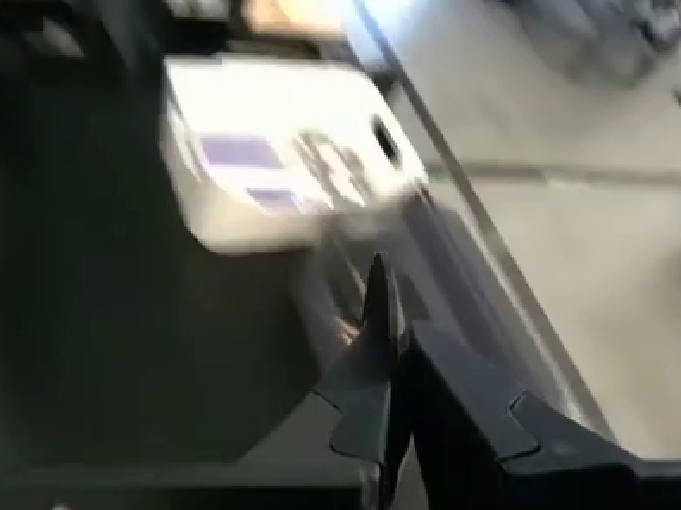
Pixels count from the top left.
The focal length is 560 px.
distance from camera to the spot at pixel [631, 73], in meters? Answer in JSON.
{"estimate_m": 3.347}
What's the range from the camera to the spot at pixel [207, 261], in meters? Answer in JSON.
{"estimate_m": 0.449}
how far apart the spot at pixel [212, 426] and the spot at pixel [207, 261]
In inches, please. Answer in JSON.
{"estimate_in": 5.3}
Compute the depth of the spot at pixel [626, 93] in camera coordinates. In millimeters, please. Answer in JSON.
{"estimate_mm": 3182}
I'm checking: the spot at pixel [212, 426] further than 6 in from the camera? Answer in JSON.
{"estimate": true}
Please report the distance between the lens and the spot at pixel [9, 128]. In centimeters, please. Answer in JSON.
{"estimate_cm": 45.3}
